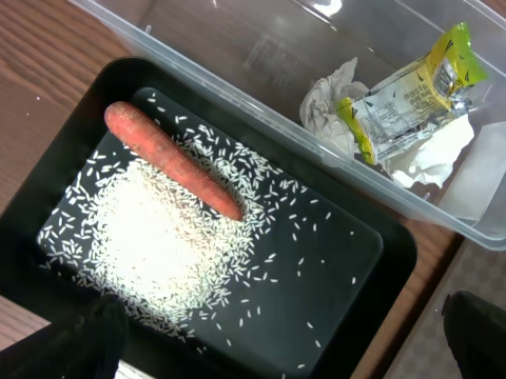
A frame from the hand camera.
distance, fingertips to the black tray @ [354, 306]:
22.3 cm
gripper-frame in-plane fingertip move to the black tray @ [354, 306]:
right 6.3 cm, down 15.0 cm
